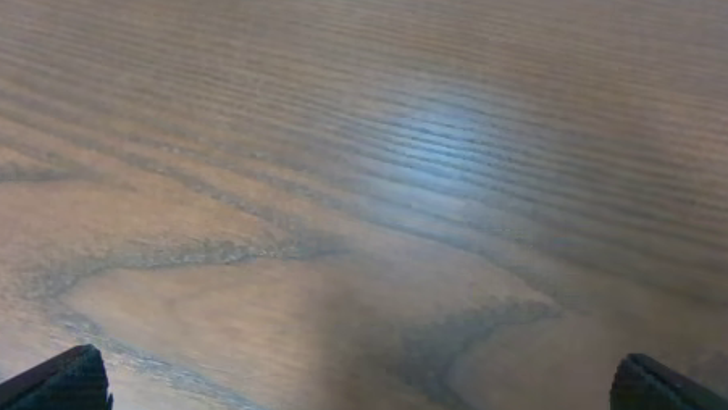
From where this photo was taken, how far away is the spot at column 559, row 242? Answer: Approx. 19.7 centimeters.
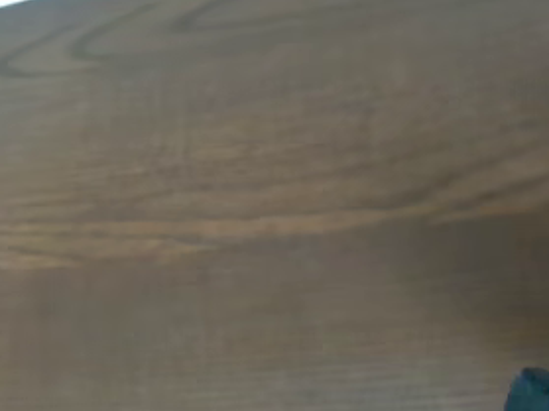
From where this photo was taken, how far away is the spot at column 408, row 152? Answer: Approx. 44.7 centimeters.
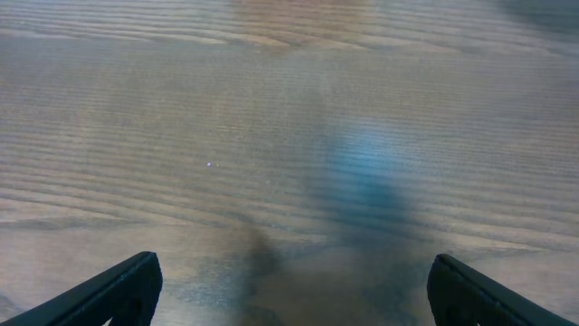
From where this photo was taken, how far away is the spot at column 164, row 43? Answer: Approx. 28.7 centimeters.
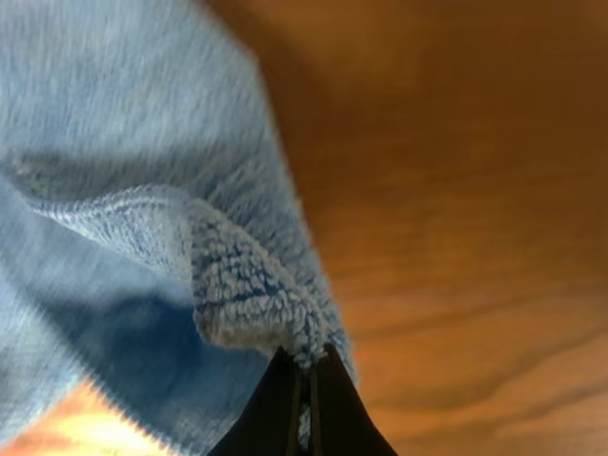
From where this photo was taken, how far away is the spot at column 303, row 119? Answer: Approx. 17.4 centimeters.
